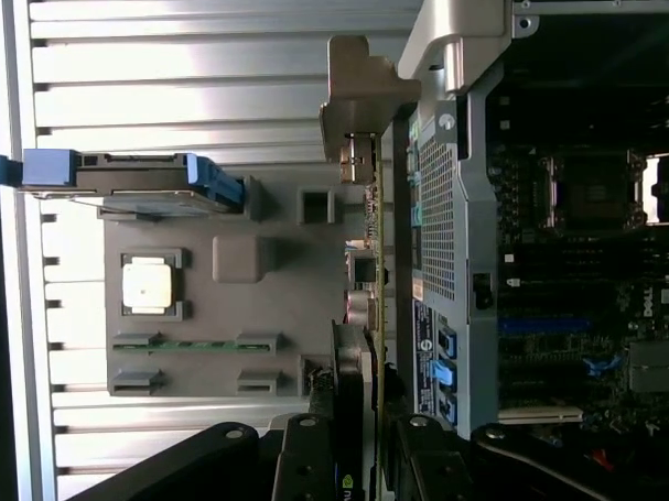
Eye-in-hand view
**Question:** Range to the spot at pixel (538, 89)? Answer in a sentence.
**Answer:** Looking through the camera, the spot at pixel (538, 89) is about 0.381 m away.

**Question:** How far is the spot at pixel (262, 19) from me, looking through this camera? Answer in a sentence.
**Answer:** Measured from the camera, the spot at pixel (262, 19) is 0.399 m away.

**Question:** Estimate depth: the spot at pixel (20, 180). Answer in a sentence.
**Answer:** Looking through the camera, the spot at pixel (20, 180) is about 0.249 m away.

**Question:** Depth of the spot at pixel (154, 383) from the viewer? Answer in a sentence.
**Answer:** In camera coordinates, the spot at pixel (154, 383) has a depth of 0.382 m.

**Question:** In this picture, how far from the camera is the spot at pixel (482, 339)? Answer in a sentence.
**Answer:** From where the picture was taken, the spot at pixel (482, 339) is about 0.235 m away.

**Question:** Work out how far the spot at pixel (650, 361) is from the camera's viewpoint. Answer in a sentence.
**Answer:** Measured from the camera, the spot at pixel (650, 361) is 0.384 m away.

**Question:** How far is the spot at pixel (592, 371) from where the picture was taken? Answer in a sentence.
**Answer:** The camera depth at the spot at pixel (592, 371) is 0.376 m.

**Question:** Could you work out the distance between the spot at pixel (482, 339) and the spot at pixel (20, 180)? Answer in a sentence.
**Answer:** Between the spot at pixel (482, 339) and the spot at pixel (20, 180), the distance is 0.277 m.

